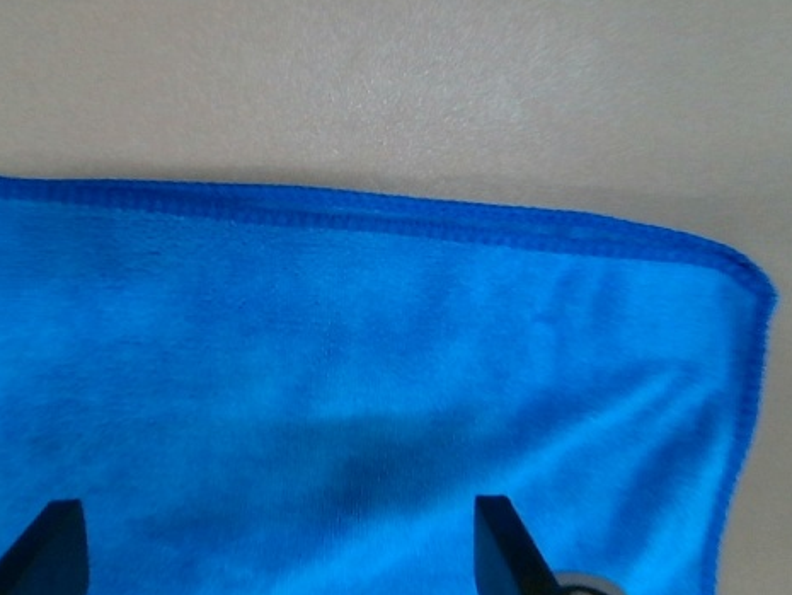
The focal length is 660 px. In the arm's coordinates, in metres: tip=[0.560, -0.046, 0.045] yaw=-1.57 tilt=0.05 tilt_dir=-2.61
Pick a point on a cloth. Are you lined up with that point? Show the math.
Cloth: pixel (276, 382)
Spot straight below the gripper: (285, 436)
Error right in the picture ≈ -0.002 m
Error up in the picture ≈ 0.018 m
Picture right, in the arm's axes = (cos(yaw), sin(yaw)) = (cos(-1.57), sin(-1.57)) = (0.001, -1.000)
Picture up, in the arm's axes = (-sin(yaw), cos(yaw)) = (1.000, 0.001)
Move = error right × picture right + error up × picture up = -0.002 × (0.001, -1.000) + 0.018 × (1.000, 0.001) = (0.018, 0.002) m
Target = tip + move = (0.560, -0.046) + (0.018, 0.002) = (0.578, -0.044) m
Length of the move = √(0.018² + 0.002²) = 0.018 m
Lined up (within 0.02 m)? 0.018 < 0.02, so yes
